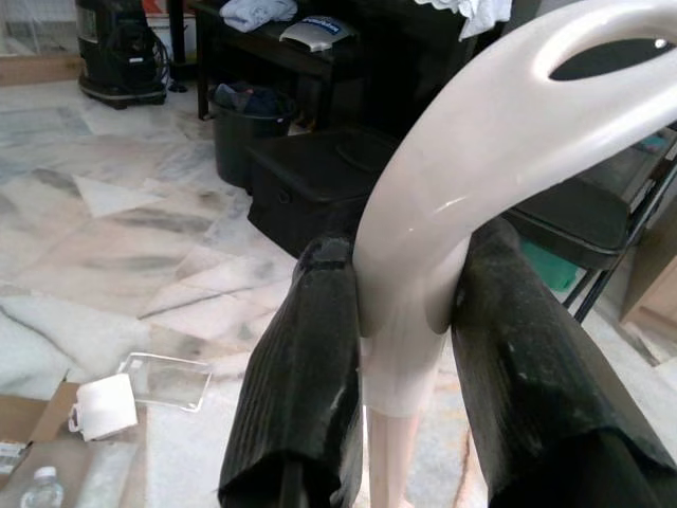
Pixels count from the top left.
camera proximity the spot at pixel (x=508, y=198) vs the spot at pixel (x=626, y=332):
the spot at pixel (x=508, y=198)
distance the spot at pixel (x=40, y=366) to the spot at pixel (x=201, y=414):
328 millimetres
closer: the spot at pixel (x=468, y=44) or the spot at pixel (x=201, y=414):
the spot at pixel (x=201, y=414)
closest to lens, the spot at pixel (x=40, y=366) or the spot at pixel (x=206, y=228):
the spot at pixel (x=40, y=366)
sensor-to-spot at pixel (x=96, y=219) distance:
1175 millimetres
